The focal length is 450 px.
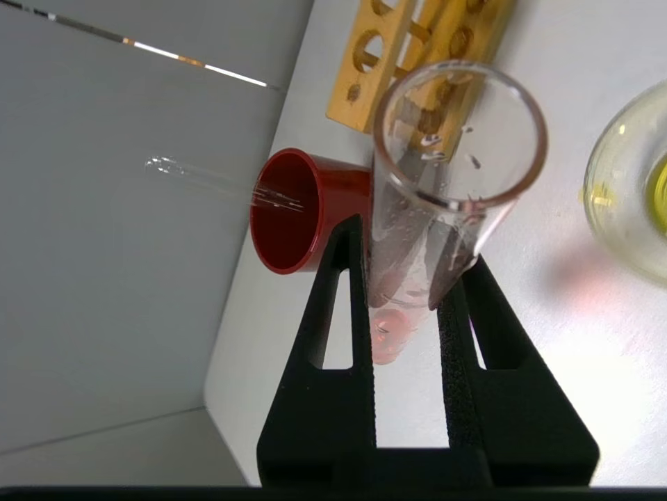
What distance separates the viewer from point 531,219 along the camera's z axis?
0.851 ft

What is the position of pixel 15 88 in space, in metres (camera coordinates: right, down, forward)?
(-0.236, -0.121, 0.344)

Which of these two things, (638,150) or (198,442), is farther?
(198,442)

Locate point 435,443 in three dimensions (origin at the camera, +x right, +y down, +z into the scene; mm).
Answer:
(72, 135, 310)

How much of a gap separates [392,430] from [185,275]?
280mm

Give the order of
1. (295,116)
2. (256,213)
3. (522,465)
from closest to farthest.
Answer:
(522,465) < (256,213) < (295,116)

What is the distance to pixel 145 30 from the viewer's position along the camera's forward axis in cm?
37.1

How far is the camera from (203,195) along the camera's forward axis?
1.527 feet

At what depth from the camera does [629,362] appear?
0.220 meters

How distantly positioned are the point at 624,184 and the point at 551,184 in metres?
0.038

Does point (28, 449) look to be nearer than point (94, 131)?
No

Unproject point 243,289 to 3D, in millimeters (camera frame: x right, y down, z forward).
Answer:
(-100, 44, 513)

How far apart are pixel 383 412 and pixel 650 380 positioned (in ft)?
0.622

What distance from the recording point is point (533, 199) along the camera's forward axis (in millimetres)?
259

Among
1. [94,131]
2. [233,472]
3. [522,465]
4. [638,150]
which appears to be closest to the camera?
[522,465]

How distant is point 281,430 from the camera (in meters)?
0.073

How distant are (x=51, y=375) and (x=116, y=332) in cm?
6.9

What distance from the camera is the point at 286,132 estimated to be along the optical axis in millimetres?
453

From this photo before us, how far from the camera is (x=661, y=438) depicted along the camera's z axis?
20.9 centimetres

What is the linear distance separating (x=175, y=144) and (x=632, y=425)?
410mm

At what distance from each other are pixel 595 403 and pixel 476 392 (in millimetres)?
203

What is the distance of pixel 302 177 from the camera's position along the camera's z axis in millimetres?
326
